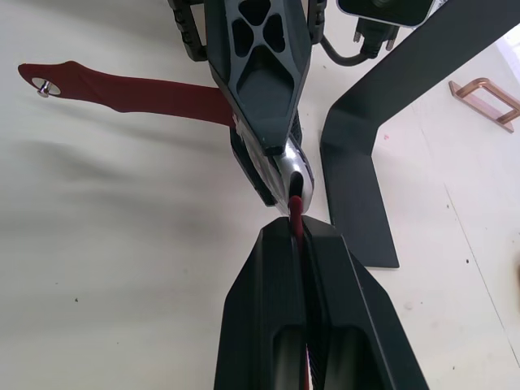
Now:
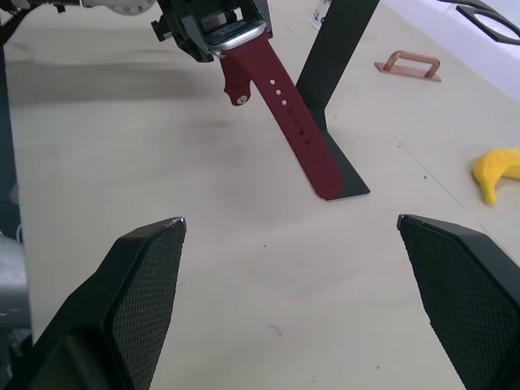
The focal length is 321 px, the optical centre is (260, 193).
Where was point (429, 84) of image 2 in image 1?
[500, 131]
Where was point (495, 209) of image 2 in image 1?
out of view
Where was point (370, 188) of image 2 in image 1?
[400, 260]
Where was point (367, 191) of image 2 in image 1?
[396, 265]
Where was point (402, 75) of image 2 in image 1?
[474, 109]
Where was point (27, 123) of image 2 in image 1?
out of view
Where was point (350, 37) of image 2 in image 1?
[475, 41]
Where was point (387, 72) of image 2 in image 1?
[459, 99]
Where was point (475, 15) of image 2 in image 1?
out of view
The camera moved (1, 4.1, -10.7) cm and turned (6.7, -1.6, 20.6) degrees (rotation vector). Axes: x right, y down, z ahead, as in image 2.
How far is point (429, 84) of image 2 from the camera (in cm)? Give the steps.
Match in image 1: (500, 131)
Lens distortion: small
Corrected for the turn = (500, 131) rotated by (-6.7, 1.6, -20.6) degrees = (476, 87)
Disparity in x = 476 - 429 = 47 px
Pixels from centre = 476 - 260 = 216 px
Depth = (focal length × move right - pixels from centre × move ahead) / disparity = (321 × 1 - 216 × (-10.7)) / 47 = (321 - (-2311.2)) / 47 = 2632.2 / 47 = 56.0 cm
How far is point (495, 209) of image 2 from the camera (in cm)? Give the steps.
Match in image 1: out of view, so can't triangulate
Depth by eye ≈ 37.2 cm
